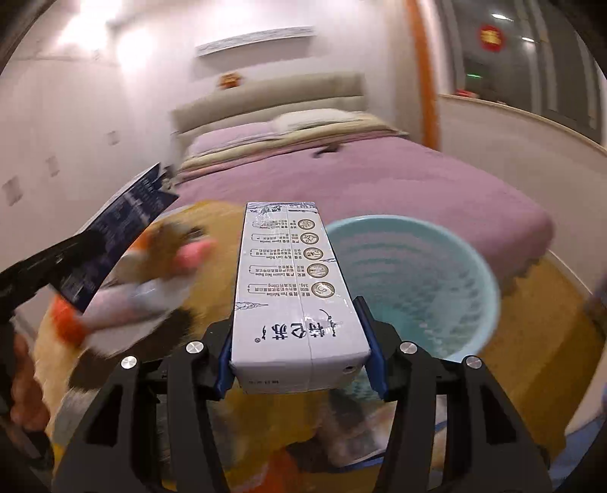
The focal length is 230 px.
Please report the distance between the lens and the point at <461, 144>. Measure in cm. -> 157.6
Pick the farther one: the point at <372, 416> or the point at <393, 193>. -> point at <393, 193>
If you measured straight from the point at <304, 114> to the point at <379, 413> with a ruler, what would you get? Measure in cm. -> 192.3
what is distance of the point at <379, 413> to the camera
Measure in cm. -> 33.5
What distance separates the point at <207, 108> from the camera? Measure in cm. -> 173.3
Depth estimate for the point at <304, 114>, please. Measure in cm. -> 167.8
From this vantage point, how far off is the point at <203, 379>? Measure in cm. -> 6.8
